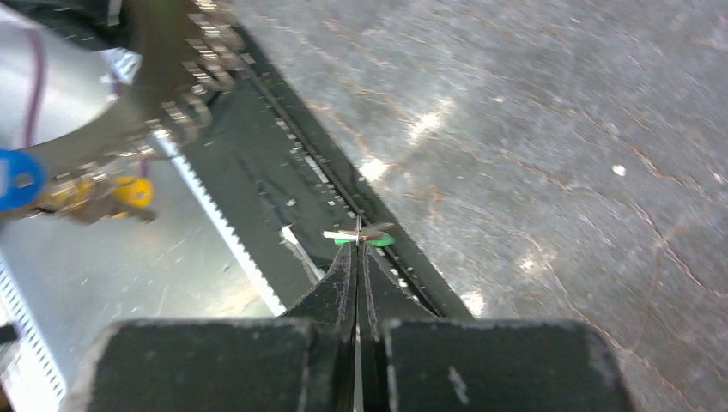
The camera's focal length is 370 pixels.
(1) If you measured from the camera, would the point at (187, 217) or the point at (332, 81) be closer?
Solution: That's the point at (332, 81).
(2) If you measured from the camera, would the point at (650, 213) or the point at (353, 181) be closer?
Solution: That's the point at (650, 213).
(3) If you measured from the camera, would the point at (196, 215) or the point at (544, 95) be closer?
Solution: That's the point at (544, 95).
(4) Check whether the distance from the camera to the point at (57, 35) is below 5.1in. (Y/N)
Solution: N
